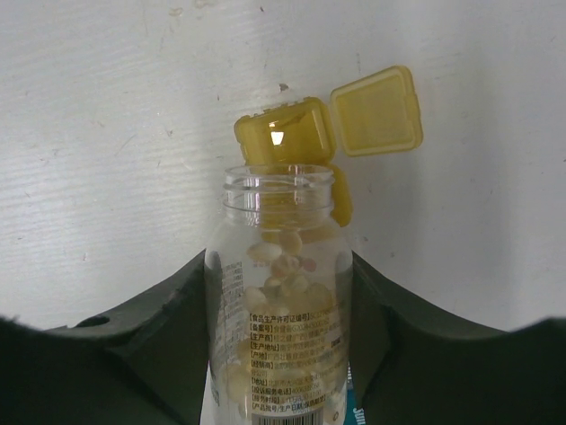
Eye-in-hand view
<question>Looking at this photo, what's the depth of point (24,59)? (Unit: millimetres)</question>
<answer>171 millimeters.</answer>
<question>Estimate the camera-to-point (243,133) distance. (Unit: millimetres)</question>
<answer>152 millimeters.</answer>
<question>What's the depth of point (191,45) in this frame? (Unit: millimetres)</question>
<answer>165 millimeters.</answer>
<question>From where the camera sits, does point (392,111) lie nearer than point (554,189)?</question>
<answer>Yes.</answer>
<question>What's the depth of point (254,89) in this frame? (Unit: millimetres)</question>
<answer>168 millimeters.</answer>
